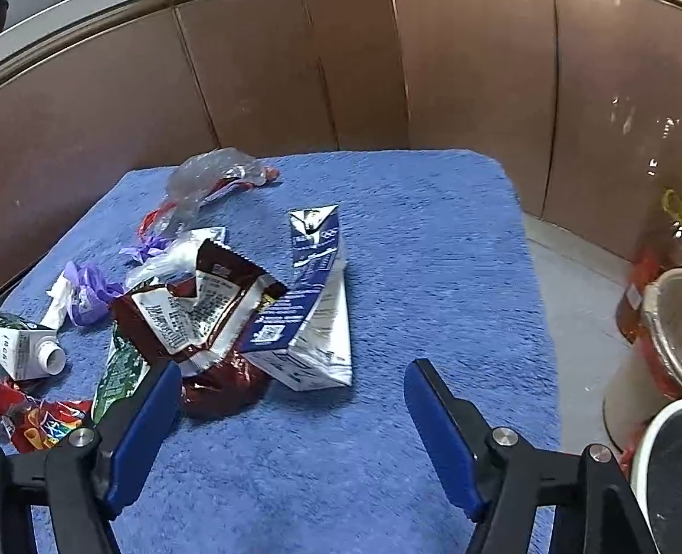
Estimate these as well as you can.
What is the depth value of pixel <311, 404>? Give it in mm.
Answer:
It's roughly 207 mm from the lens.
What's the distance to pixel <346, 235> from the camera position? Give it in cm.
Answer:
Approximately 31.8 cm.
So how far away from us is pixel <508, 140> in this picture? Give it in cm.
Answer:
Roughly 82.7 cm from the viewpoint.
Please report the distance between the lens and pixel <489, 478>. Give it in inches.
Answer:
Depth: 2.7 in.
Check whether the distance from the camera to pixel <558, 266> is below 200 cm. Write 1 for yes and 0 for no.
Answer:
1
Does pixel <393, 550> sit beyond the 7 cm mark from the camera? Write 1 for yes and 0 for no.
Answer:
1
